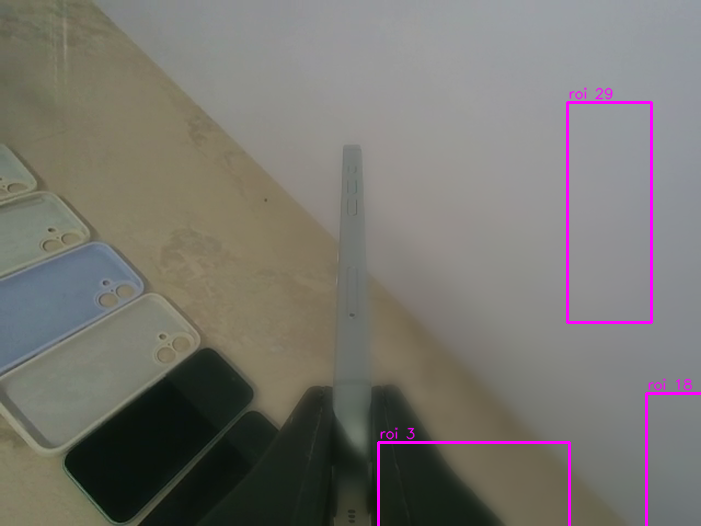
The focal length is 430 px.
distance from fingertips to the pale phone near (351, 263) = 4 cm
